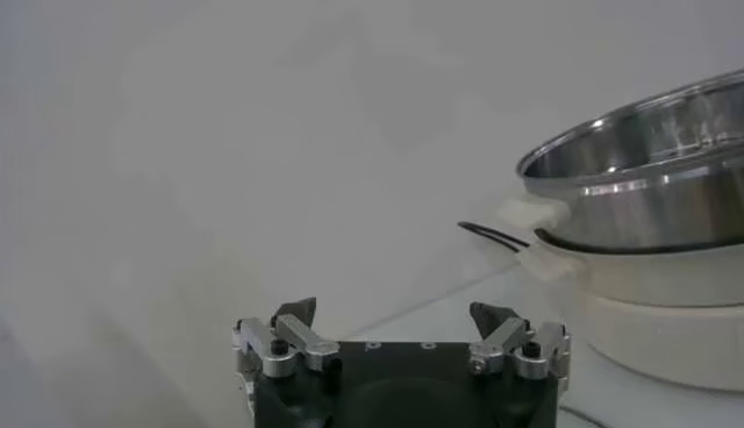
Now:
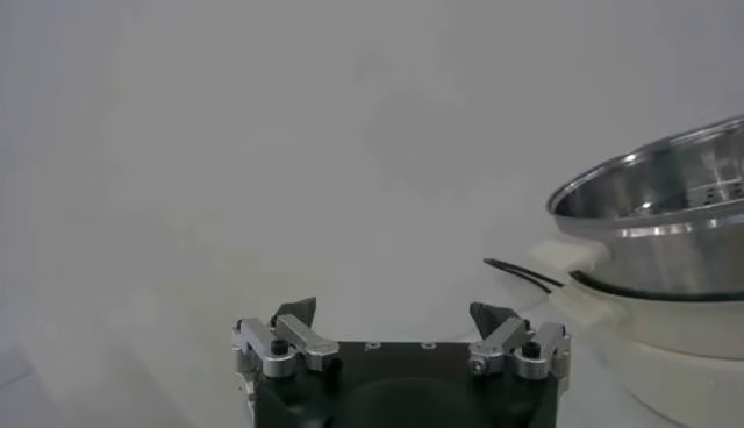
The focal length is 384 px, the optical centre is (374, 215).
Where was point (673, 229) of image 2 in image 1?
[630, 186]
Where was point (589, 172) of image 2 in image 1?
[559, 137]
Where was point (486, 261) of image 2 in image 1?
[460, 224]
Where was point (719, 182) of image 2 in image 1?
[679, 146]
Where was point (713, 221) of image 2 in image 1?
[665, 177]
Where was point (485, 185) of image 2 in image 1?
[459, 151]
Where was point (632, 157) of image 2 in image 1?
[600, 123]
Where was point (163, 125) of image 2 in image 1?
[129, 85]
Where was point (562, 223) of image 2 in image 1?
[529, 184]
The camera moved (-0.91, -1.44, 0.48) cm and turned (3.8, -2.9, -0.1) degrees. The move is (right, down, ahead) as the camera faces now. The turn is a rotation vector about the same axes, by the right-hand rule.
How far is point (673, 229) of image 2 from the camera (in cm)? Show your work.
In image 1: (630, 186)
Lens distortion: small
Without the rotation = (630, 186) rotated by (-3.8, 2.9, 0.1) degrees = (658, 211)
Disparity in y = 211 − 229 = -18 px
Pixels from centre = 211 − 215 = -4 px
Depth = (focal length × move down − pixels from centre × move ahead) ÷ disparity = (384 × (-1.44) − (-4) × 0.48) ÷ (-18) = (-552.96 − (-1.92)) ÷ (-18) = -551.04 ÷ (-18) = 30.6 cm
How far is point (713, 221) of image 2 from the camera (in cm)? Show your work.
In image 1: (665, 177)
Lens distortion: small
Without the rotation = (665, 177) rotated by (-3.8, 2.9, 0.1) degrees = (695, 202)
Disparity in y = 202 − 221 = -19 px
Pixels from centre = 202 − 215 = -13 px
Depth = (focal length × move down − pixels from centre × move ahead) ÷ disparity = (384 × (-1.44) − (-13) × 0.48) ÷ (-19) = (-552.96 − (-6.24)) ÷ (-19) = -546.72 ÷ (-19) = 28.8 cm
